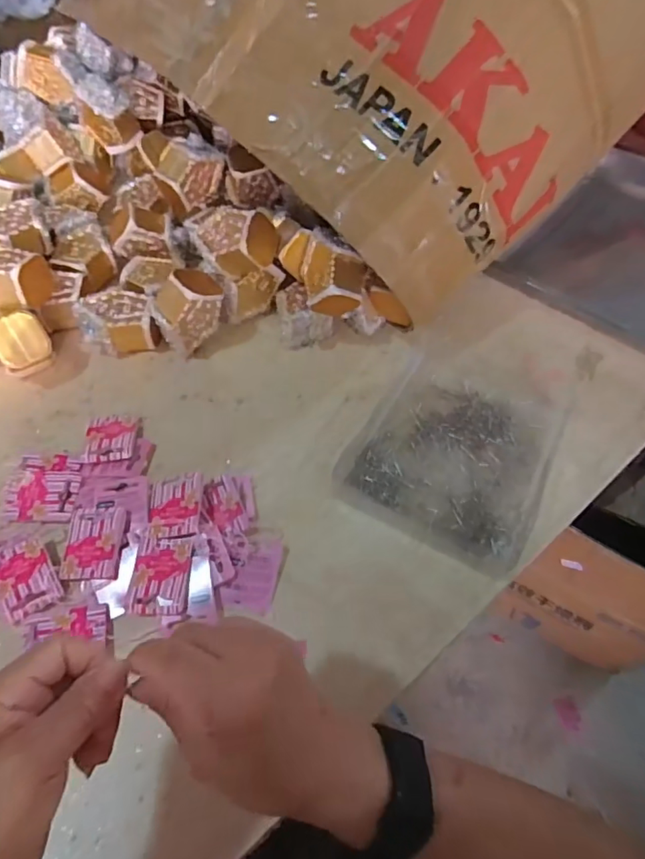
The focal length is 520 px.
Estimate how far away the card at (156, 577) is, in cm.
43.5
